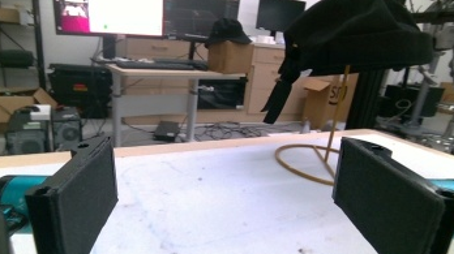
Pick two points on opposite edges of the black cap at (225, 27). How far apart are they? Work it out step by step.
Real size ≈ 12.0 cm
Opposite edges: (225, 18), (227, 39)
Apparent size = √((227 − 225)² + (39 − 18)²) = 21 px
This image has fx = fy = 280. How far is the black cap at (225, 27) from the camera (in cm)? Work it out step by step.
Depth = focal length × real size ÷ apparent size = 280 × 12.0 ÷ 21 = 160.0 cm
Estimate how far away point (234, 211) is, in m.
0.298
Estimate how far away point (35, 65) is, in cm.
258.8
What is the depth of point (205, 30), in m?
1.916
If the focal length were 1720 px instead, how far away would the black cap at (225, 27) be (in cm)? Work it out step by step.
Depth = focal length × real size ÷ apparent size = 1720 × 12.0 ÷ 21 = 982.9 cm
